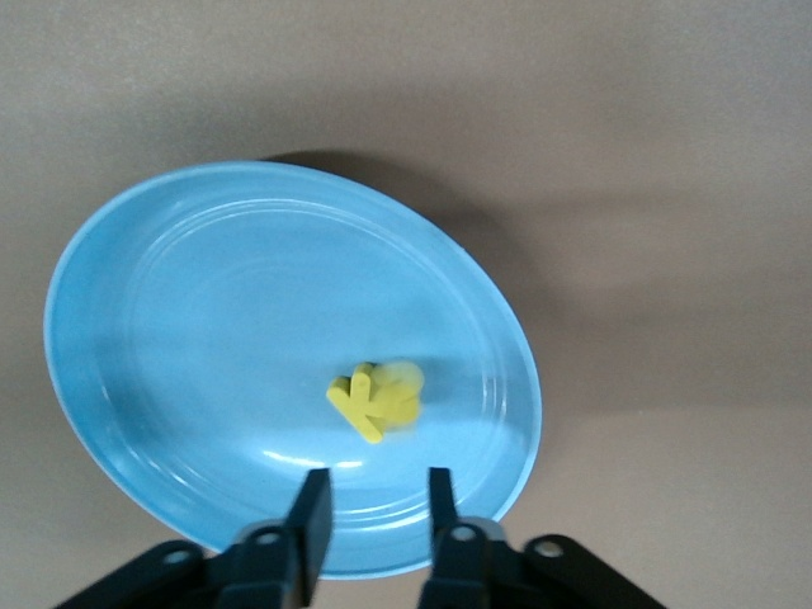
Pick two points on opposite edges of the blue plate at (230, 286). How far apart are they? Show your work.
Actual span ≈ 18.9 cm
Edges: (46, 307), (539, 426)
Span in pixels = sqrt((539 - 46)^2 + (426 - 307)^2) = 507 px
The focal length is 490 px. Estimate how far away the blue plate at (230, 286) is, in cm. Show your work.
Depth = focal length * actual span / span in pixels = 490 * 18.9 / 507 = 18.3 cm
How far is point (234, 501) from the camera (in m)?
0.239
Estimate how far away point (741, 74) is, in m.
0.146
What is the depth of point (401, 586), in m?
0.271
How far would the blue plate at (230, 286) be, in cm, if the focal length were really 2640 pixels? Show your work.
Depth = focal length * actual span / span in pixels = 2640 * 18.9 / 507 = 98.4 cm
